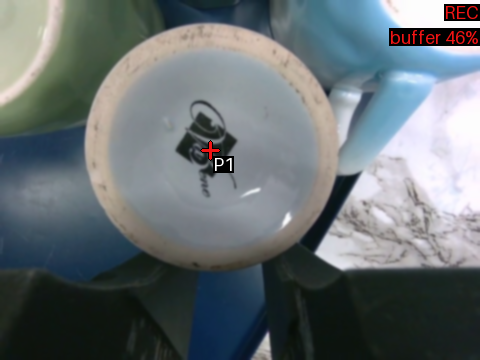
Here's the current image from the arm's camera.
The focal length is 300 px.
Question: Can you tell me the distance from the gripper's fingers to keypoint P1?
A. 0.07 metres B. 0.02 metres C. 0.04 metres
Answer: A

